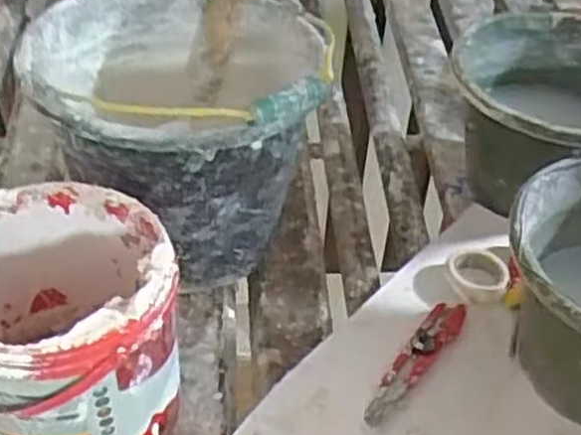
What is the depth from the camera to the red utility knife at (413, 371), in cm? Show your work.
Edge pixels: (464, 304), (365, 423)
True size across the line of sight ≈ 14.9 cm
Size in pixels = √((464 - 365)² + (423 - 304)²) = 155 px
Focal length ≈ 800 px
Depth = focal length · true size / size in pixels = 800 · 14.9 / 155 = 76.9 cm
